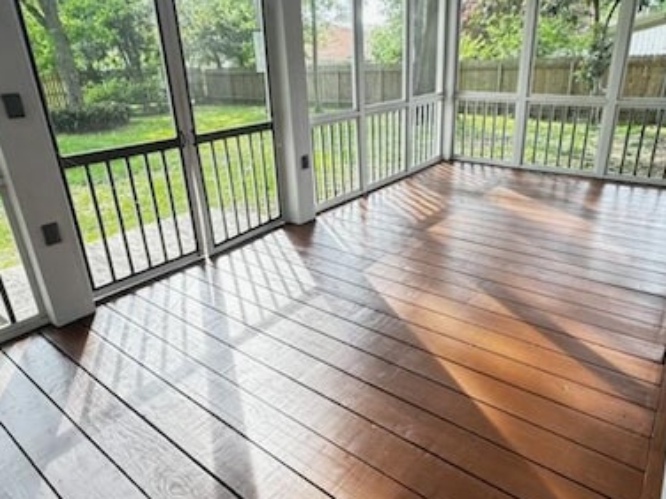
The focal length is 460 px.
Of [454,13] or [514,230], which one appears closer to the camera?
[514,230]

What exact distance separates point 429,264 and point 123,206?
2.01m

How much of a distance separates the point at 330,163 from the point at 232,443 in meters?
2.86

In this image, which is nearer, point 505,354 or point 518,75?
point 505,354

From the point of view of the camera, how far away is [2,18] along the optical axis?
2.06m

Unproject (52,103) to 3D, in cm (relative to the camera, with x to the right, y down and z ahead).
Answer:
(-143, -75, 238)

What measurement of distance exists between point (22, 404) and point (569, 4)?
5.28m

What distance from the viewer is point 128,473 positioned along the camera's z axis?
5.52 ft

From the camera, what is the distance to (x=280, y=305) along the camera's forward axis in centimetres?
268

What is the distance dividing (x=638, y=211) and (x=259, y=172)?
322 centimetres

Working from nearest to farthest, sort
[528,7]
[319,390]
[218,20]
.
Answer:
[319,390], [218,20], [528,7]

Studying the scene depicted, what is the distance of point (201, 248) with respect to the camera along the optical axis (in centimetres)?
330

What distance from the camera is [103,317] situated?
2.66m

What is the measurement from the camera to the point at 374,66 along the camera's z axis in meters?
4.29

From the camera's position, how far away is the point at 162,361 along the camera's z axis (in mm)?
2261

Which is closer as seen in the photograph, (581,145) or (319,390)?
(319,390)

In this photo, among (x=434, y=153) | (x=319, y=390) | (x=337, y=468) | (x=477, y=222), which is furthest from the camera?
(x=434, y=153)

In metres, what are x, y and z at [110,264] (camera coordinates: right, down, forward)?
(-1.37, 0.09, 2.92)

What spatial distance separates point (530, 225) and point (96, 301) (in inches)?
123

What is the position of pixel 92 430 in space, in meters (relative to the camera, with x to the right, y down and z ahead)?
(-0.94, 0.71, 1.88)

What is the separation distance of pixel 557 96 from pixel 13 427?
5.15m

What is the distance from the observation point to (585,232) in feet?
11.2

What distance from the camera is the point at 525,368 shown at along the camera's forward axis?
2.04 meters
